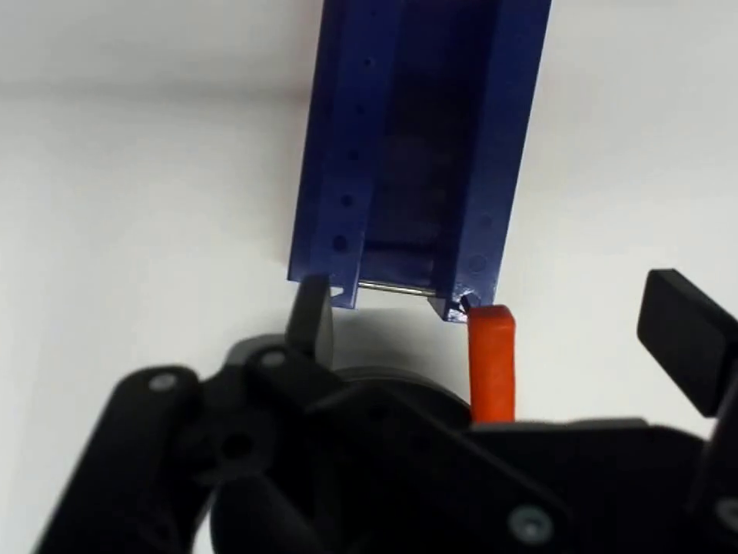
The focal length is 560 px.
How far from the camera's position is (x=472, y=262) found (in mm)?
301

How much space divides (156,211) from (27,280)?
0.094m

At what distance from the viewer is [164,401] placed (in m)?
0.101

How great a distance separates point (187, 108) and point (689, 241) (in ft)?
1.153

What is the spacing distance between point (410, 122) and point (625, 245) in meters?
0.176

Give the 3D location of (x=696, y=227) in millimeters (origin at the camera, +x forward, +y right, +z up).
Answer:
(384, 232, 35)

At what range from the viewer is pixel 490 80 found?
11.23 inches

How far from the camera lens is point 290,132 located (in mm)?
367

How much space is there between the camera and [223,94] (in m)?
0.364

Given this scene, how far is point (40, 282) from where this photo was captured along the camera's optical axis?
0.380 meters

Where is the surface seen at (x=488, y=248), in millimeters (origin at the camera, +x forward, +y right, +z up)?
(301, 65, 16)

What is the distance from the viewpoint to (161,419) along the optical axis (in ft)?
0.314

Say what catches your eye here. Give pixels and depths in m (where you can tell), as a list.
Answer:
- blue block (423, 153): 0.344 m
- orange handle (492, 369)
- bowl (403, 383)

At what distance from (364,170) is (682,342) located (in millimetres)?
189

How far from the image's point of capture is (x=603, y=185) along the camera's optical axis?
1.246 ft

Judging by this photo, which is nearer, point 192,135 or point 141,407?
point 141,407

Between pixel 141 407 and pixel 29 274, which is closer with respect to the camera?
pixel 141 407
